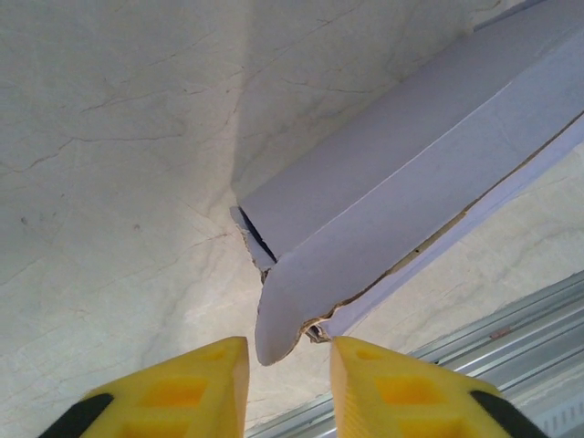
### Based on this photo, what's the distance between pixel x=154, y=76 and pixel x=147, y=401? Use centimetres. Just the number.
18.8

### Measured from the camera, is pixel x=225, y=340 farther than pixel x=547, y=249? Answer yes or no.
No.

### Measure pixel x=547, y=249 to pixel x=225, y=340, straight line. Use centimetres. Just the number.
32.3

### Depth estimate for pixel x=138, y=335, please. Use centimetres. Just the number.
23.3

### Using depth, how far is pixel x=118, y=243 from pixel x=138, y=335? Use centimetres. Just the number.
6.3

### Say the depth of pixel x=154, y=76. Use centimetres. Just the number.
20.4

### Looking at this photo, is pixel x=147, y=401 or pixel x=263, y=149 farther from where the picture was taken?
pixel x=263, y=149

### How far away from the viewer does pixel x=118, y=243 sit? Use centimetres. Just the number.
21.8

